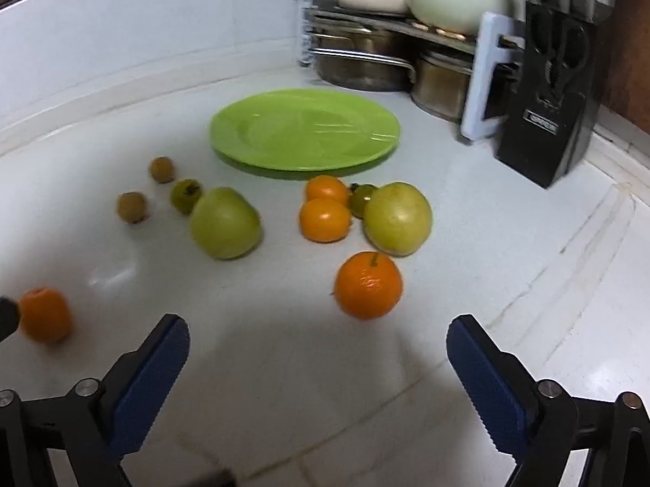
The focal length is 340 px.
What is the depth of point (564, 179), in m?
0.346
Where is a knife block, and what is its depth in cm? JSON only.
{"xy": [548, 122], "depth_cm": 29.5}
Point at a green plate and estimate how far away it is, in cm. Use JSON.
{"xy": [284, 129], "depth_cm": 39.2}
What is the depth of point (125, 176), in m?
0.322
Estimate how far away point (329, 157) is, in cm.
32.9
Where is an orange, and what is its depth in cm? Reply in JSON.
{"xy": [369, 278], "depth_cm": 18.7}
